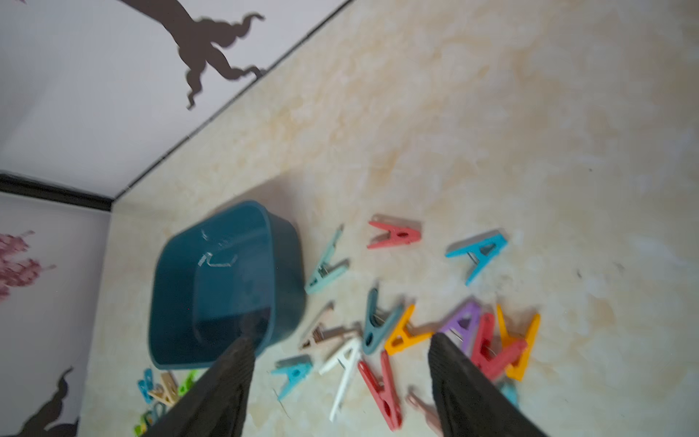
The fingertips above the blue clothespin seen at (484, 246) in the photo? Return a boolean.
False.
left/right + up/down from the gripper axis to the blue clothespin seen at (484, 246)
12.8cm to the right, then 3.7cm down.
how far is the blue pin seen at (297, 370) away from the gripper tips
About 22.9cm.
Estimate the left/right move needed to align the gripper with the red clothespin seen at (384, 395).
3.9cm to the right.
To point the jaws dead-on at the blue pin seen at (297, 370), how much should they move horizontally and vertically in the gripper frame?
5.4cm to the left, then 19.1cm down.
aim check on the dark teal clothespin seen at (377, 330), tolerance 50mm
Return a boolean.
False
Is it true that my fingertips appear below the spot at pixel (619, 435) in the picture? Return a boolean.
False.
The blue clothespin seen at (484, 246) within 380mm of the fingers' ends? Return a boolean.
True
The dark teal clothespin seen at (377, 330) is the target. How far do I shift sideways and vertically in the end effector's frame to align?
3.4cm to the right, then 12.2cm down.
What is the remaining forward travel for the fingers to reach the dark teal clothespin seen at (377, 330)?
About 11.1cm.
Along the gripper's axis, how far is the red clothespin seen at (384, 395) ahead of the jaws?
About 7.3cm.
